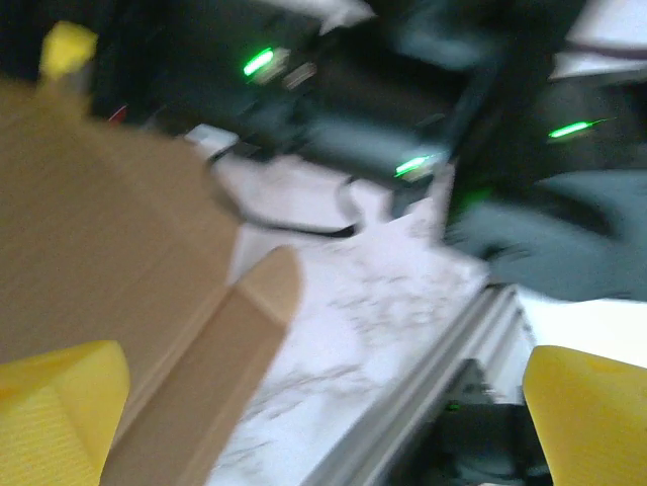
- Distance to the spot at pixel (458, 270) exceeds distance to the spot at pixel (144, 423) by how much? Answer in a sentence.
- With the spot at pixel (144, 423) set to zero depth, the spot at pixel (458, 270) sits at 0.297 m.
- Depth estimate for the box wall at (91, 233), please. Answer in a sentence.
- Relative to the camera, the box wall at (91, 233) sits at a depth of 0.196 m.
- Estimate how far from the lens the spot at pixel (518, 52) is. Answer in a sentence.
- Looking through the camera, the spot at pixel (518, 52) is about 0.109 m away.
